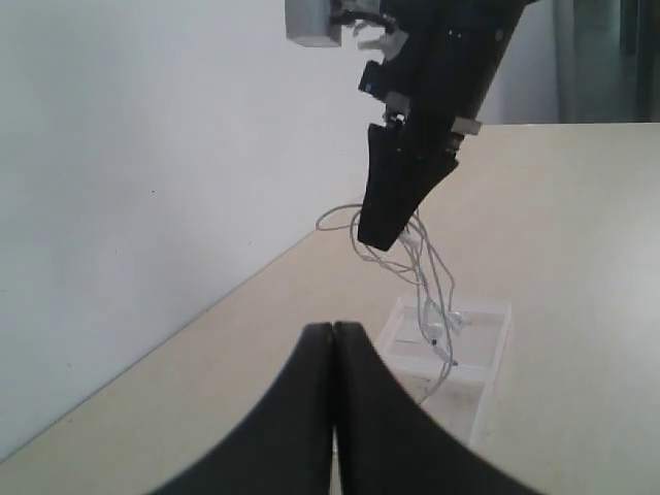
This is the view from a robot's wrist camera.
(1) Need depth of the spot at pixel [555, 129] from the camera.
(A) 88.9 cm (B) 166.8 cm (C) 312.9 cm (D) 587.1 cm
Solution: A
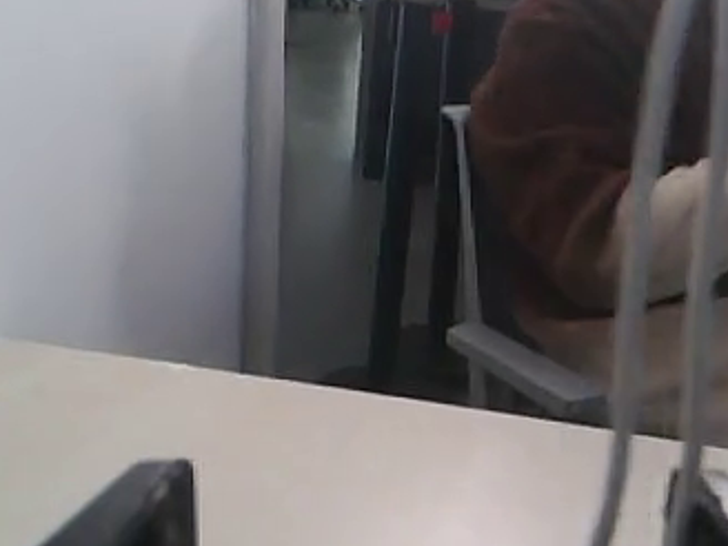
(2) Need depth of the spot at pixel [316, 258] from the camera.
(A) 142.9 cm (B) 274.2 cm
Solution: B
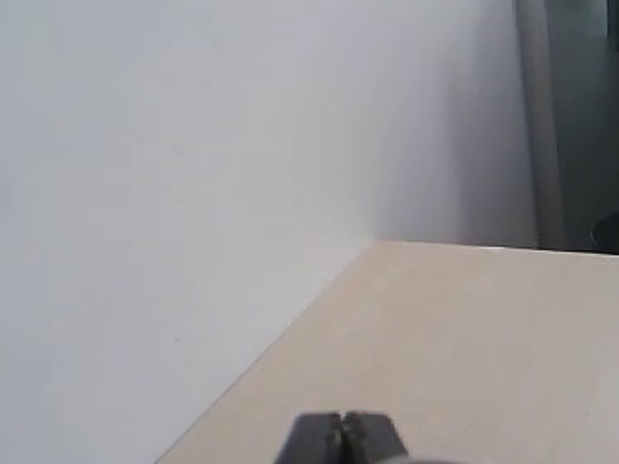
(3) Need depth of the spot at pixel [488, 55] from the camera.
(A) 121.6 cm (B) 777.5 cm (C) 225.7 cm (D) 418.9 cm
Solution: A
